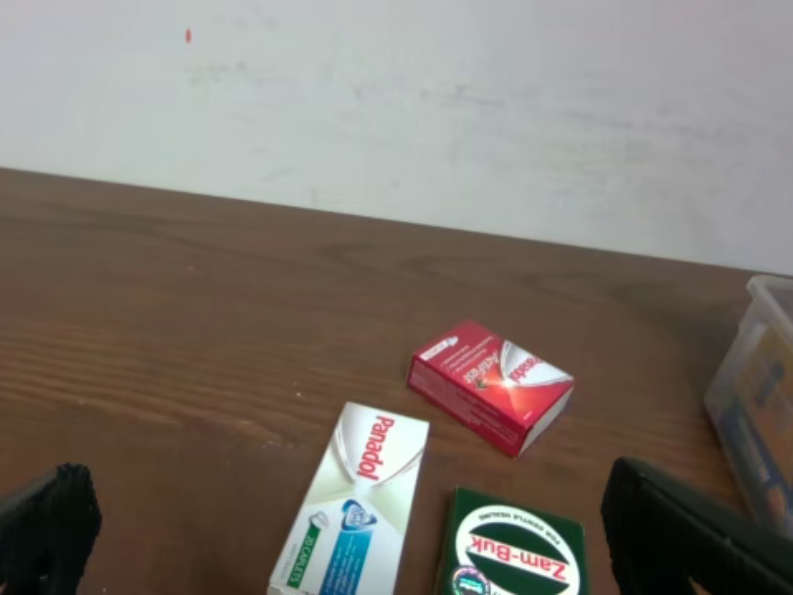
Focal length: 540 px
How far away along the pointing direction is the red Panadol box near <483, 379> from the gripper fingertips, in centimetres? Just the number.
21.5
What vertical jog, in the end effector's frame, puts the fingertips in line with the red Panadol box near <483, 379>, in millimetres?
125 down
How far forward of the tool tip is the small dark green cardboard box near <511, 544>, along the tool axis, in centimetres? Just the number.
10.3
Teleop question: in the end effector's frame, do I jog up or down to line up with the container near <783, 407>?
down
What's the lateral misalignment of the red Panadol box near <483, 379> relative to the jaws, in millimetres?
93 right
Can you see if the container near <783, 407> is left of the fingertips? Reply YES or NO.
NO
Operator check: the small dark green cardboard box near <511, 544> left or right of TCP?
right
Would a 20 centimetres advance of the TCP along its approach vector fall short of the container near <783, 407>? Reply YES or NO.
NO
